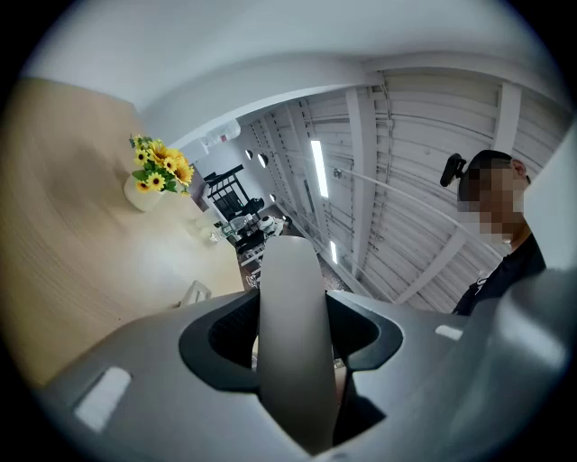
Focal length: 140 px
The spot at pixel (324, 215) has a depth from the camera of 4.62 metres.
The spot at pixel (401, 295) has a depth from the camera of 2.58 metres.
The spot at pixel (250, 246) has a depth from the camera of 3.28 metres.
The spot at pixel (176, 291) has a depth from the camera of 0.26 metres.
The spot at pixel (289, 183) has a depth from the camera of 5.01 metres.
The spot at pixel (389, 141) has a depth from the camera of 1.46 metres.
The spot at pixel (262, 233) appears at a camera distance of 3.28 metres.
